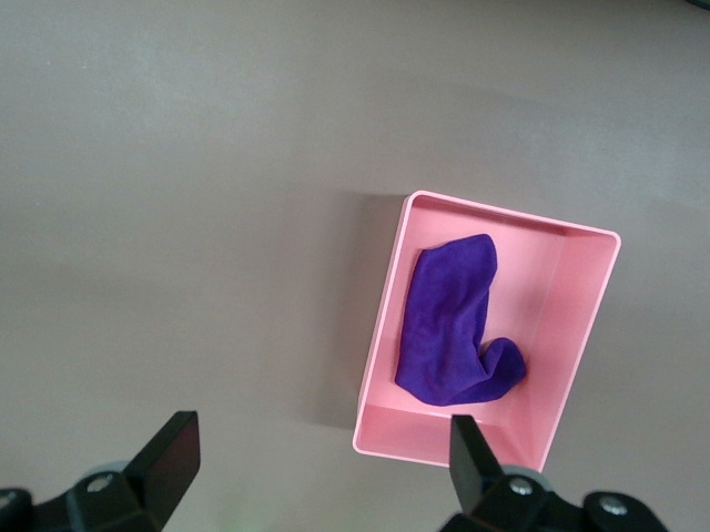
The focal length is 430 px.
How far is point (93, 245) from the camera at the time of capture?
557 mm

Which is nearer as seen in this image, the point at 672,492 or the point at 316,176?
the point at 316,176

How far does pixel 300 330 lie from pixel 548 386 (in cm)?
33.1

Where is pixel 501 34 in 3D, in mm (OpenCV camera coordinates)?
(173, -280, 511)

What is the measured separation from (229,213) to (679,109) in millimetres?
584

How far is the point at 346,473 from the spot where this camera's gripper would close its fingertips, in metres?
0.541

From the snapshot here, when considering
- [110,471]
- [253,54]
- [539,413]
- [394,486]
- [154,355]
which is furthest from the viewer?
[394,486]

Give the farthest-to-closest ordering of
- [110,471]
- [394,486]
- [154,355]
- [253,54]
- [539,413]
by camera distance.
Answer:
[394,486], [154,355], [539,413], [253,54], [110,471]

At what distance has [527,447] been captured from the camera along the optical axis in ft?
1.841

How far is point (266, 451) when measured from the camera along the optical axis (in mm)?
631

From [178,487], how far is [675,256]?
26.15 inches

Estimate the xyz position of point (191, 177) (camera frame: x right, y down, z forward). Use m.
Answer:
(-0.210, -0.114, 0.540)

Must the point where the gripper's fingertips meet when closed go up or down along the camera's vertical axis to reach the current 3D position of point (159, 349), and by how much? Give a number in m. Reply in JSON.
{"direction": "down", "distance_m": 0.054}

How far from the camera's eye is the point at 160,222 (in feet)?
1.811

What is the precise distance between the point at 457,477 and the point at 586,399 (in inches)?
23.12

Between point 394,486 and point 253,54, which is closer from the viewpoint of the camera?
point 253,54

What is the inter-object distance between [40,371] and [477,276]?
61.7 cm

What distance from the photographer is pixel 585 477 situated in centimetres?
65.2

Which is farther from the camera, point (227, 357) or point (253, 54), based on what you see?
point (227, 357)

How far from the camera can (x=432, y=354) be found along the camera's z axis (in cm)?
57.6

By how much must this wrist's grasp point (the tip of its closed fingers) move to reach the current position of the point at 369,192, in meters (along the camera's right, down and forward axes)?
(0.026, -0.156, 0.385)

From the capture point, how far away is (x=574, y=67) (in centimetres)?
52.1

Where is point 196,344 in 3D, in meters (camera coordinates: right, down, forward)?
(-0.222, 0.105, 0.590)

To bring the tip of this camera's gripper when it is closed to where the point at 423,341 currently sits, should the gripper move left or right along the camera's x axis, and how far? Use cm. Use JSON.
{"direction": "right", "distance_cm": 9.8}

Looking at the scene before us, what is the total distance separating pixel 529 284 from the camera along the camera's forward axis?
1.899ft

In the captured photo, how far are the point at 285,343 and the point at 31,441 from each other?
405mm

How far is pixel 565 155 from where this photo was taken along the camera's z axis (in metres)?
0.544
